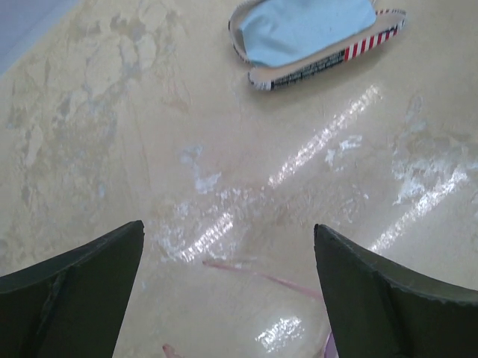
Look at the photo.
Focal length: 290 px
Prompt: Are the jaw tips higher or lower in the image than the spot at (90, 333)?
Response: higher

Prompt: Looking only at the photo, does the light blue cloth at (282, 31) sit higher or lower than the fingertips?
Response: higher

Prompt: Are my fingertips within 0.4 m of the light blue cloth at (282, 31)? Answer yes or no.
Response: yes

